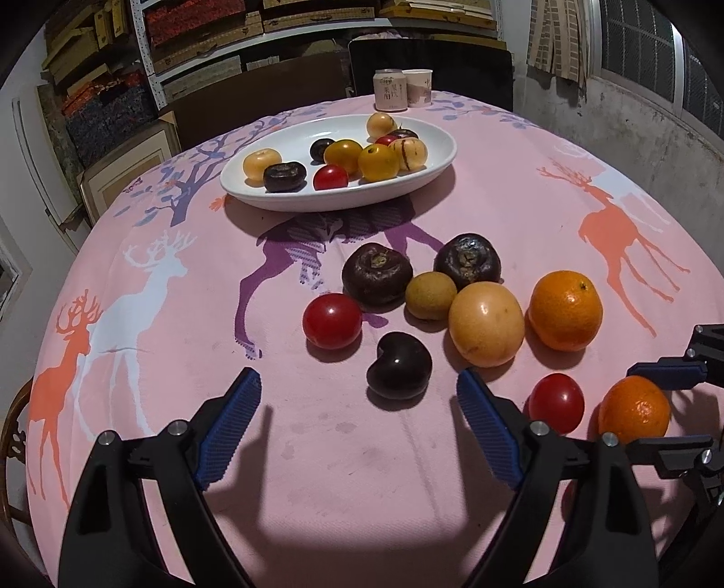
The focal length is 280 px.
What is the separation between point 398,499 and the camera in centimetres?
9.8

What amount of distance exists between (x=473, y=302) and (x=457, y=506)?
3.78 inches

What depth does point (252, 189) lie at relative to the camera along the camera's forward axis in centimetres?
26.8

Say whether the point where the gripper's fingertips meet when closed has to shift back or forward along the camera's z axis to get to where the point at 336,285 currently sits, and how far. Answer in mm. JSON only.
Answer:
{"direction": "forward", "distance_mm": 52}

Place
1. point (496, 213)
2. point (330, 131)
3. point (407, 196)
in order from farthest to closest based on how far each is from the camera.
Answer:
point (330, 131)
point (407, 196)
point (496, 213)

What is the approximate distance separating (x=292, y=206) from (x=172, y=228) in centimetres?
17.8

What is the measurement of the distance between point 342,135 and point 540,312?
0.346 m

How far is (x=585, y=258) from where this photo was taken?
17.2cm

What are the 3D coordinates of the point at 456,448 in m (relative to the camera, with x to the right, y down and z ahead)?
(0.046, 0.070, 0.110)

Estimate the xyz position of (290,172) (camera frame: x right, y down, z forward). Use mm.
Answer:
(-64, -120, 241)

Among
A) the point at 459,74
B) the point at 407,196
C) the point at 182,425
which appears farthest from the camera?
the point at 459,74

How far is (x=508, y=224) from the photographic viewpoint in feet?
0.675

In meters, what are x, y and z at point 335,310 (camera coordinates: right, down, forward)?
(-0.011, 0.006, 0.139)

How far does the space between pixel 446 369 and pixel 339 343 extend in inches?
2.25

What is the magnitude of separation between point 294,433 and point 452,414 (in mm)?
77

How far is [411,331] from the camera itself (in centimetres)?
15.5

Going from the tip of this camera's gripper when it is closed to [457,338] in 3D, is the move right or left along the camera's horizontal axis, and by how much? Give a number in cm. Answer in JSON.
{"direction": "right", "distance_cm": 4.8}

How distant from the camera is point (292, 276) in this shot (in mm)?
193

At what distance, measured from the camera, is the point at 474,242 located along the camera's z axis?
0.542 ft

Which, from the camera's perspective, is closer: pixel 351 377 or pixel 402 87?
pixel 351 377

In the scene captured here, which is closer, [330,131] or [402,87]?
[330,131]

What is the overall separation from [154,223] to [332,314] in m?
0.310

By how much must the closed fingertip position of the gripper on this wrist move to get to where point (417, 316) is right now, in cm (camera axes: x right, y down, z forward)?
(3.3, -2.5, 2.1)

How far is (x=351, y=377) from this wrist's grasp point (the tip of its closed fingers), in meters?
0.012

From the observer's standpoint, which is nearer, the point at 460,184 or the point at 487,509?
the point at 487,509

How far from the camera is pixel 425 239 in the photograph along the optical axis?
202mm

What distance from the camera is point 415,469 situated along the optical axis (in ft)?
0.349
